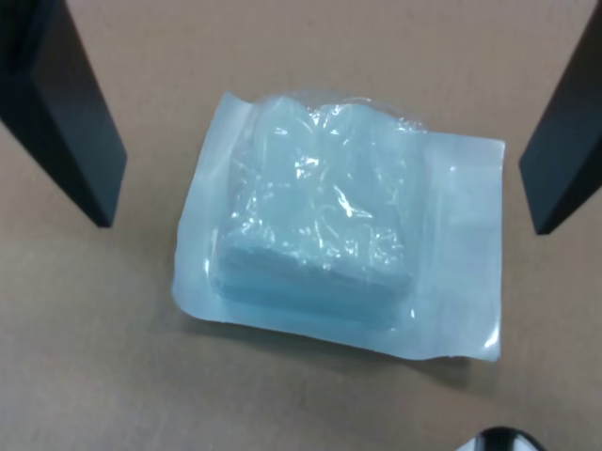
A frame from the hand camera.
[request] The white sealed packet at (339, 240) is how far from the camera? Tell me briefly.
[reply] Depth: 13.4 centimetres.
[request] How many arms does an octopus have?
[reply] Eight arms
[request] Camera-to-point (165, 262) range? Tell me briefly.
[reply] Roughly 15.8 centimetres from the viewpoint.
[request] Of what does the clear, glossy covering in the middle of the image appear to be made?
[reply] Transparent plastic film
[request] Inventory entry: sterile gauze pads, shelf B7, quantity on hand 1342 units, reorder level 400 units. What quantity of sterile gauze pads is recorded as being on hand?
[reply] 1342 units
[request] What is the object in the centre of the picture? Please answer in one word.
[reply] Packet
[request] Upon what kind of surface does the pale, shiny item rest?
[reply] The pale, shiny item rests on a flat brown surface.
